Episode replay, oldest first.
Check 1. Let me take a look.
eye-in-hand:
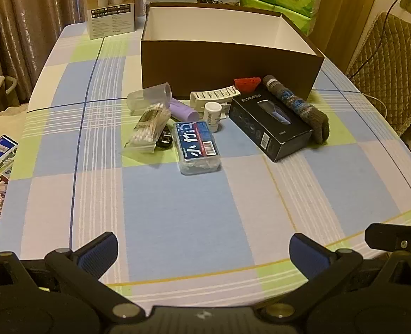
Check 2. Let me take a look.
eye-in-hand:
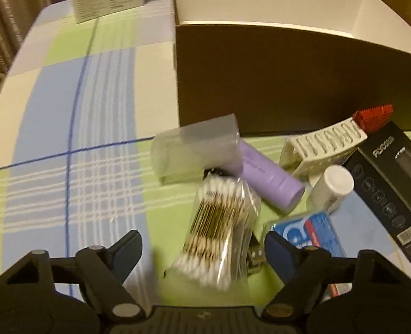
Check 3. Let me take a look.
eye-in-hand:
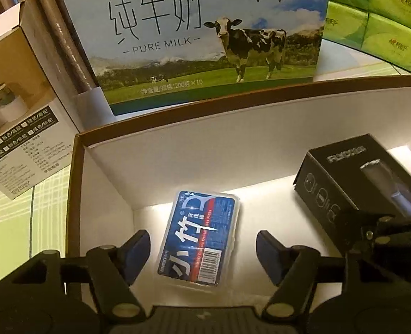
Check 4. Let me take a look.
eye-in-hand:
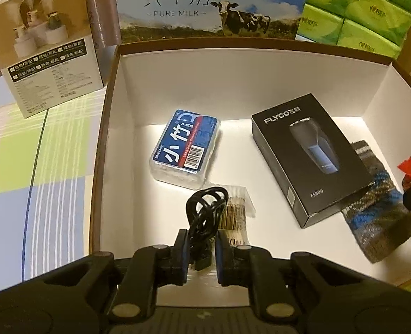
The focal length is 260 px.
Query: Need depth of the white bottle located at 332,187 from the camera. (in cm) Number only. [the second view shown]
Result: 16.9
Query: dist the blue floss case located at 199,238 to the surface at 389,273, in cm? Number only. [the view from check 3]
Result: 13.6
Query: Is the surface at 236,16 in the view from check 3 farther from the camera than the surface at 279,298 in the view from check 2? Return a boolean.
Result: True
